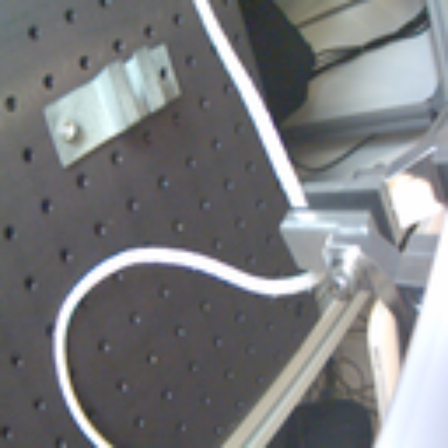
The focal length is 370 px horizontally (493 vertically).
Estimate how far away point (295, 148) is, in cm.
122.7
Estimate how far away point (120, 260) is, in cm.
22.2
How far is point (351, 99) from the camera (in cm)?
99.0
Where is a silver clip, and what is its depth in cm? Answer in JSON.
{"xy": [106, 106], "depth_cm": 21.5}
